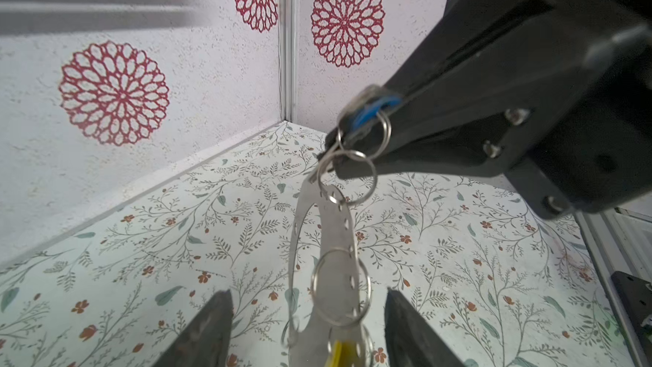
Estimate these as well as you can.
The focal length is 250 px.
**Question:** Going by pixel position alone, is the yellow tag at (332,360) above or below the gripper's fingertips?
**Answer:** In the picture, the yellow tag at (332,360) is below the gripper's fingertips.

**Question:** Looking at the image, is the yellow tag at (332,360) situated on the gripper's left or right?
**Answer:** Right, as far as I can tell.

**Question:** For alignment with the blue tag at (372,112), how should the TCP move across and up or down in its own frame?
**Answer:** The gripper should go 0.025 m to the right and 0.063 m up.

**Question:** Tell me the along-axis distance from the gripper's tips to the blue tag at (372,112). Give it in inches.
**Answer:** About 1 inch.

